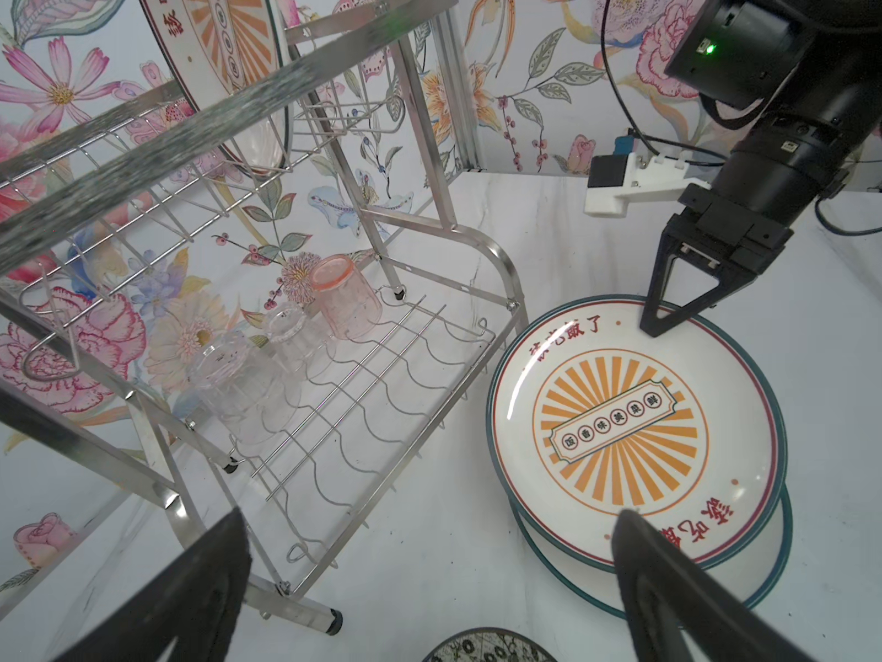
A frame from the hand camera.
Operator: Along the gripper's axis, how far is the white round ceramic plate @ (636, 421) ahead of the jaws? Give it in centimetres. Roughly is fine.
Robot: roughly 17 cm
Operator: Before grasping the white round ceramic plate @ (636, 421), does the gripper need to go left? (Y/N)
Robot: N
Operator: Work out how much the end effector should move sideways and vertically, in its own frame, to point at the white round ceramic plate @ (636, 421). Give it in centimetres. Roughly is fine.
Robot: 17 cm to the right, 11 cm down
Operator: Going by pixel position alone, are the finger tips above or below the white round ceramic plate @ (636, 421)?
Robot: below
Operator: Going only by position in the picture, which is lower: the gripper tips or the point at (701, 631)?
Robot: the point at (701, 631)
